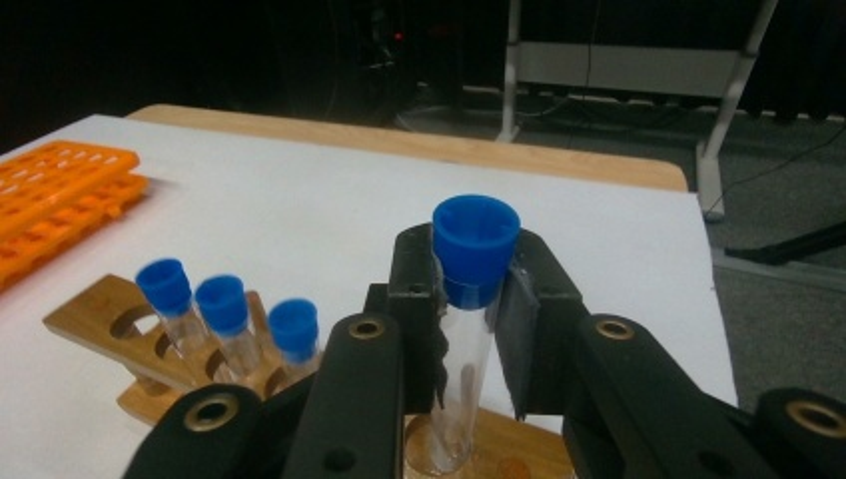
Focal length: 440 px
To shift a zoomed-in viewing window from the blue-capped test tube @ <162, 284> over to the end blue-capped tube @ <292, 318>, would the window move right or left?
Right.
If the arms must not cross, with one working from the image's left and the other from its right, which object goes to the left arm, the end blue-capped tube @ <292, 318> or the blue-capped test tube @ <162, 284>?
The blue-capped test tube.
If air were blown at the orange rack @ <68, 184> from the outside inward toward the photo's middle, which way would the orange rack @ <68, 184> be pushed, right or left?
Right.
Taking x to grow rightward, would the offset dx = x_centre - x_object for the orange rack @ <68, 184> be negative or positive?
Positive.
